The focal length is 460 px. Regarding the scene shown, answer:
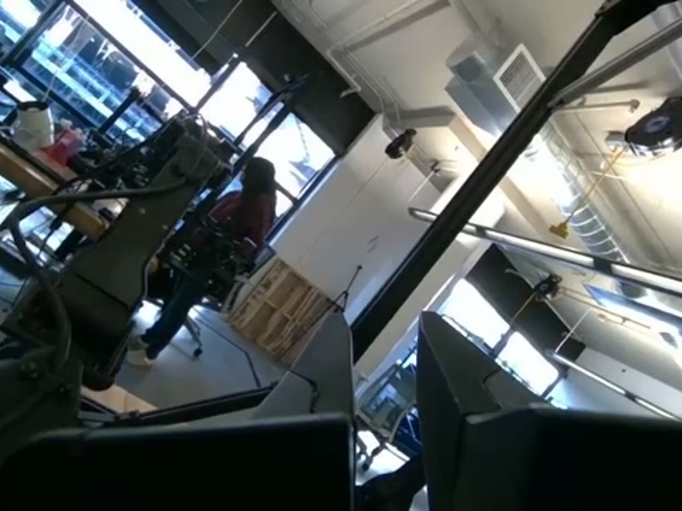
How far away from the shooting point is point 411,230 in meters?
5.011

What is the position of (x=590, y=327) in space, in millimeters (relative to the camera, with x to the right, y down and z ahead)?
(2680, 772, 4946)

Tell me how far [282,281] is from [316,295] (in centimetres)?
40.4

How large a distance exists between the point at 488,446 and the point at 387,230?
192.87 inches

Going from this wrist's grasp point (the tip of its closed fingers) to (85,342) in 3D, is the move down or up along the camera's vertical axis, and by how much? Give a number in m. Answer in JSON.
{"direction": "down", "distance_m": 0.045}

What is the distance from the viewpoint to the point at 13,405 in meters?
0.254

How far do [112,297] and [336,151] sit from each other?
4.473m

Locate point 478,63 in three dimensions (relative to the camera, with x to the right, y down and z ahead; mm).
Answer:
(793, -1115, 2673)

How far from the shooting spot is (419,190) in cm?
501.2

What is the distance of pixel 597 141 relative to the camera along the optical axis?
3.088 meters

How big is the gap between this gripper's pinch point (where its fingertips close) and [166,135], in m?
0.455

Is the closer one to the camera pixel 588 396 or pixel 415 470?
pixel 415 470

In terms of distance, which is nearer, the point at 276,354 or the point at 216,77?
the point at 216,77

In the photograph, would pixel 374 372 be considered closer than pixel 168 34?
No

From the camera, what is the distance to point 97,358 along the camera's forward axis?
33.4 centimetres

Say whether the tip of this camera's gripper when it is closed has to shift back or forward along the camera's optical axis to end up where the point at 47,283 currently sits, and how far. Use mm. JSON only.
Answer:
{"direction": "forward", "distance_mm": 214}

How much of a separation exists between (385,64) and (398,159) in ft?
3.602

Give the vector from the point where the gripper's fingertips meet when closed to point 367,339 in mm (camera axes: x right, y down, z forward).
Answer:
(31, 108, 591)

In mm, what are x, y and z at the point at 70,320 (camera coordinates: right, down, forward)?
(-196, 47, 329)

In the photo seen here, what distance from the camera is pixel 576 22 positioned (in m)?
2.376

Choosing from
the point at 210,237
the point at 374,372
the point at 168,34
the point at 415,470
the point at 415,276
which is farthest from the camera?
the point at 374,372

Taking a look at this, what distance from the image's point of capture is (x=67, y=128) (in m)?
2.050

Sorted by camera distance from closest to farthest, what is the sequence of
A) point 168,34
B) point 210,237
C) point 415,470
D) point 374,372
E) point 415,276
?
point 415,276, point 415,470, point 210,237, point 168,34, point 374,372

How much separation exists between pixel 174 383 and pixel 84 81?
253.2 centimetres

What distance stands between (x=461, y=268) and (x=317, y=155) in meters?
1.913

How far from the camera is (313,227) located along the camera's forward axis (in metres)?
4.695

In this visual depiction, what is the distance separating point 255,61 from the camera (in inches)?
170.32
